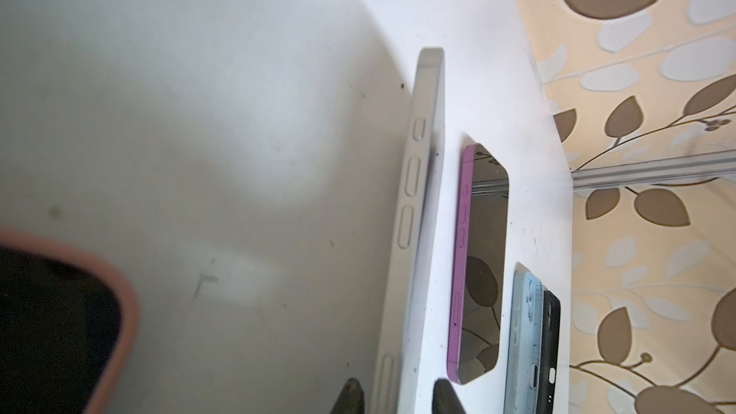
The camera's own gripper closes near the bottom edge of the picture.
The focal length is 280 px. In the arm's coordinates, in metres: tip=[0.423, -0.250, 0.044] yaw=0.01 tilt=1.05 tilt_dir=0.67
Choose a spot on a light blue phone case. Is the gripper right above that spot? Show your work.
Light blue phone case: pixel (513, 406)
Where the gripper would land: (346, 381)
Error right in the image: about 0.199 m
Error up in the image: about -0.079 m
Image right, in the arm's axes = (cos(yaw), sin(yaw)) = (cos(0.01), sin(0.01)) = (1.000, 0.010)
Image up, in the arm's axes = (-sin(yaw), cos(yaw)) = (-0.010, 1.000)
Move = error right * image right + error up * image up = 0.199 * (1.000, 0.010) + (-0.079) * (-0.010, 1.000) = (0.200, -0.077) m
Target = tip + move = (0.423, -0.250) + (0.200, -0.077) = (0.623, -0.327) m
Length of the move = sqrt(0.200^2 + (-0.077)^2) = 0.214 m
Lined up (within 0.02 m)? 0.214 >= 0.02, so no
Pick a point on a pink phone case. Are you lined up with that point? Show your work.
Pink phone case: pixel (465, 180)
Where the gripper would land: (346, 381)
Error right in the image: about 0.089 m
Error up in the image: about 0.092 m
Image right, in the arm's axes = (cos(yaw), sin(yaw)) = (cos(0.01), sin(0.01)) = (1.000, 0.010)
Image up, in the arm's axes = (-sin(yaw), cos(yaw)) = (-0.010, 1.000)
Move = error right * image right + error up * image up = 0.089 * (1.000, 0.010) + 0.092 * (-0.010, 1.000) = (0.088, 0.093) m
Target = tip + move = (0.423, -0.250) + (0.088, 0.093) = (0.511, -0.157) m
Length of the move = sqrt(0.088^2 + 0.093^2) = 0.128 m
Lined up (within 0.02 m)? 0.128 >= 0.02, so no
